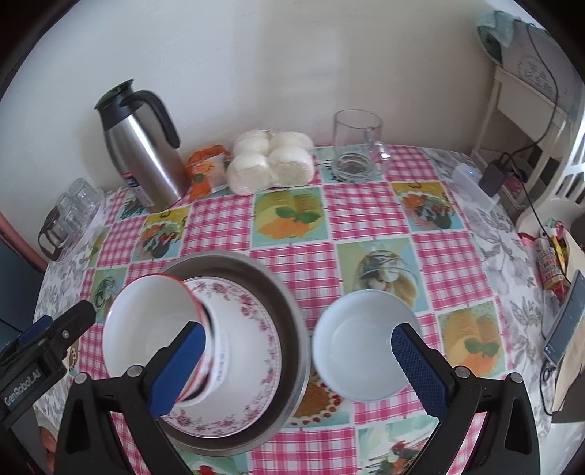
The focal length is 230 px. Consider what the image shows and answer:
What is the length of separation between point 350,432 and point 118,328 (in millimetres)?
265

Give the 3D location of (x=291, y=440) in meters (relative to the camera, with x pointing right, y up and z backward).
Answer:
(-0.005, -0.207, -0.195)

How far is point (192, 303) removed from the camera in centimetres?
16.0

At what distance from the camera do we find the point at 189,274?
0.822 feet

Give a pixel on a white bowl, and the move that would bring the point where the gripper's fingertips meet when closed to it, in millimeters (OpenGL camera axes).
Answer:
(362, 344), offset (70, -56, -94)

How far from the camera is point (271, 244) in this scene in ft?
1.072

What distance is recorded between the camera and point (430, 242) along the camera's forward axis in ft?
0.987

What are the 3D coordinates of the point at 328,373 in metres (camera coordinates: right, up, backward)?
(0.031, -0.112, -0.196)

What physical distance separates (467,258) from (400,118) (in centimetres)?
35.3

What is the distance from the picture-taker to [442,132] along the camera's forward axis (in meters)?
0.422

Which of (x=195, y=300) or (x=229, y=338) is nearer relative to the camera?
(x=195, y=300)

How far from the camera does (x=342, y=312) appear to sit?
0.227 m

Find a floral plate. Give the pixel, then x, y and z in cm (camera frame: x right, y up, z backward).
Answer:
(256,322), at (-4.1, -6.7, -22.6)

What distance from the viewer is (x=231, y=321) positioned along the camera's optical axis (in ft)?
0.783

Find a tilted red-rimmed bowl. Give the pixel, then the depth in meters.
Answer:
(154, 329), 0.189 meters

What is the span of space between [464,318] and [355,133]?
307mm

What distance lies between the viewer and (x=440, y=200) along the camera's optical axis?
34.1 cm

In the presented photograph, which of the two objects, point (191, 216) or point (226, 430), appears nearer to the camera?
point (226, 430)

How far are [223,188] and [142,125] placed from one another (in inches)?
8.05

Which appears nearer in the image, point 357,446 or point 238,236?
point 357,446
